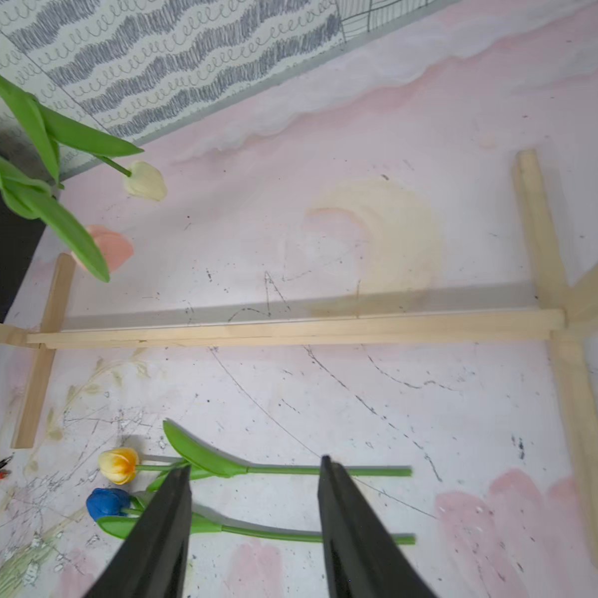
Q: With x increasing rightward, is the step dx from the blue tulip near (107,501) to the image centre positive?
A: Yes.
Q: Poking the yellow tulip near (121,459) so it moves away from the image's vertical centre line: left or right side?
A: Right.
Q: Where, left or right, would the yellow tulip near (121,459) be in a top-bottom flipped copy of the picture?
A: Left.
